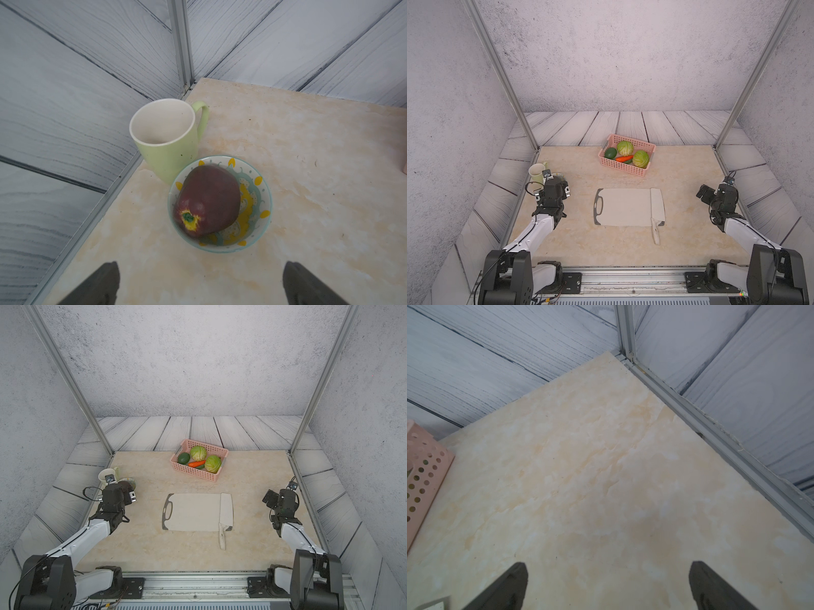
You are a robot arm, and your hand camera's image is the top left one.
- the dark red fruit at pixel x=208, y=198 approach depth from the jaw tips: 3 inches
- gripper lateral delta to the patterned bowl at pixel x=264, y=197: right 3 inches
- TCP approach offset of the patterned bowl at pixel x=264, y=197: 4 inches
